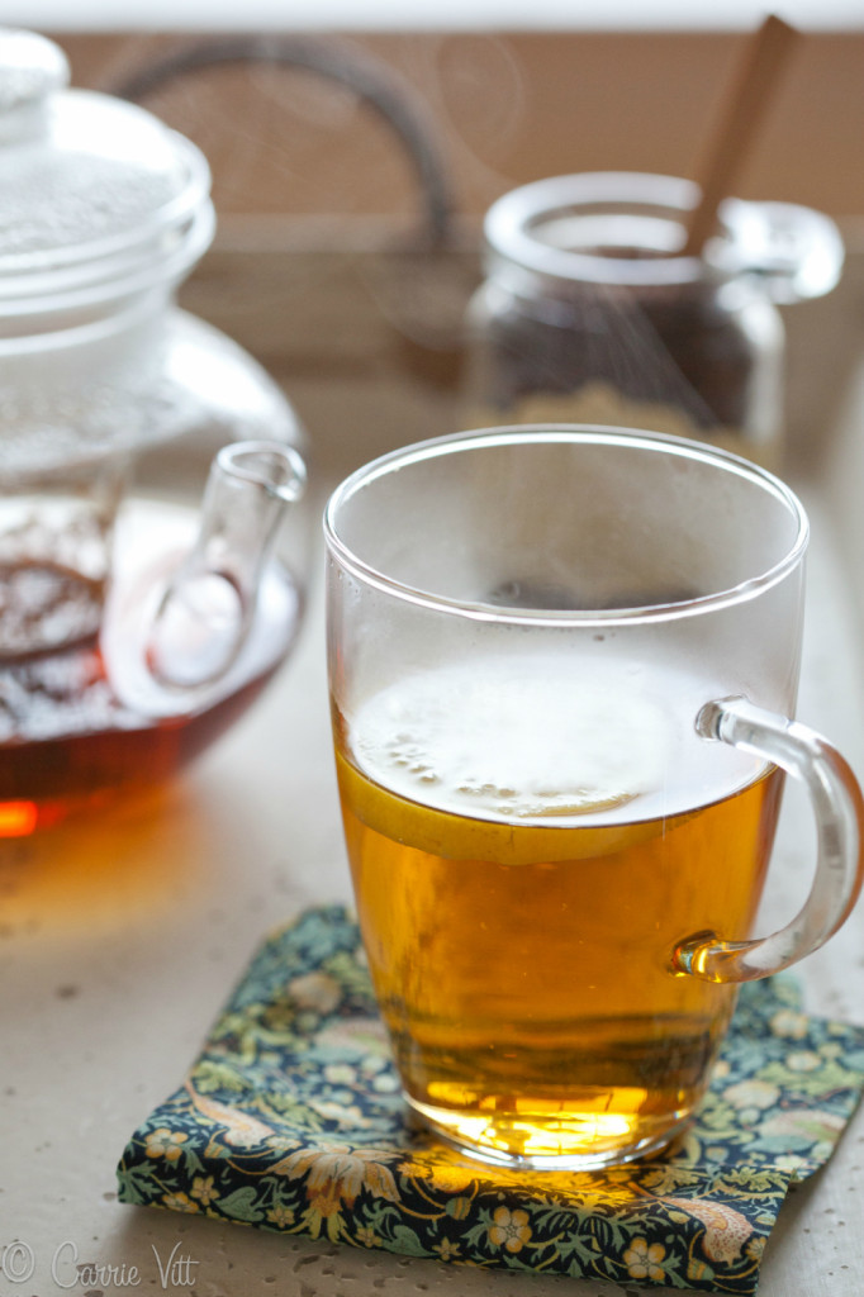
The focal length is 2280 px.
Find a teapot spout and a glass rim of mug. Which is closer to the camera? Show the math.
Teapot spout: pixel (223, 565), depth ≈ 49.2 cm
Glass rim of mug: pixel (564, 435), depth ≈ 43.3 cm
Comparison: 43.3 < 49.2
Answer: glass rim of mug
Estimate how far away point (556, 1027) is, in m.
0.40
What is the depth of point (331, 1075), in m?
0.44
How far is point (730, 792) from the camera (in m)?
0.40
